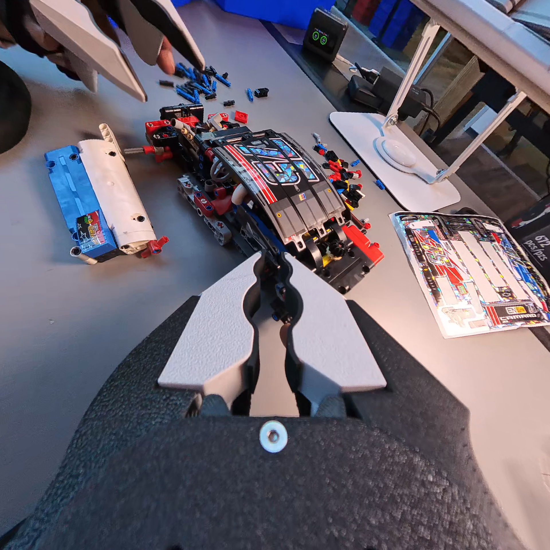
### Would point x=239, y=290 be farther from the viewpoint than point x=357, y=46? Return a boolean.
False

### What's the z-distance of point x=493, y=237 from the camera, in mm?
Somewhere near 319 mm.

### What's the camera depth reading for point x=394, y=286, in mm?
246 mm or so.

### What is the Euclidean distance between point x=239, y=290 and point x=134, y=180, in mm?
I'd say 178 mm.

